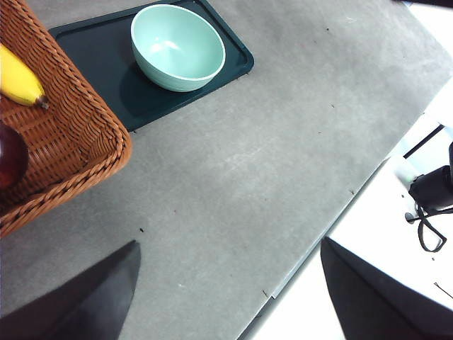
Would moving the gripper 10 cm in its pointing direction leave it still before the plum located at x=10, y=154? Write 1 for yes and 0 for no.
1
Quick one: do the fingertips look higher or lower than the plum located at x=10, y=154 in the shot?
lower
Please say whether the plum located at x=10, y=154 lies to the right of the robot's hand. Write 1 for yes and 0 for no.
0
